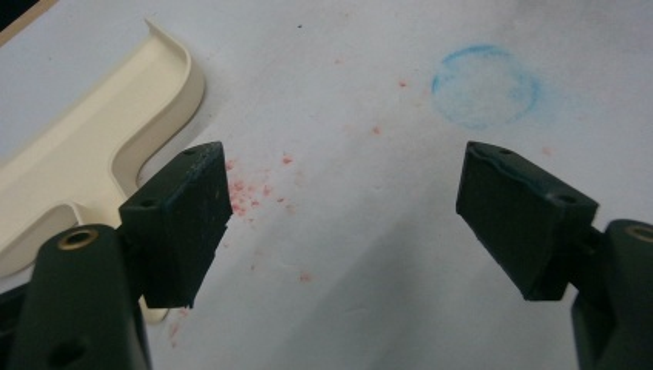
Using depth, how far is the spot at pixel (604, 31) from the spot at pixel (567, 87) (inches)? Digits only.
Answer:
1.4
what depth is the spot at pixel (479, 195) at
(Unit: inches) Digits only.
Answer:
3.6
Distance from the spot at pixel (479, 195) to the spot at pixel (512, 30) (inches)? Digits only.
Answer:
4.6
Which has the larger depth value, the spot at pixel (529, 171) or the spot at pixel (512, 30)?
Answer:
spot at pixel (512, 30)
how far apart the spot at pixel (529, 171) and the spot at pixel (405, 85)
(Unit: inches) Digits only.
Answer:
3.9
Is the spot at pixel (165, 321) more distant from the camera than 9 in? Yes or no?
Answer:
No.
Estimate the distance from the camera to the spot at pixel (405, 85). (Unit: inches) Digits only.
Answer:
6.5
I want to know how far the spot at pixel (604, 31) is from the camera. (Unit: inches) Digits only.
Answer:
5.9
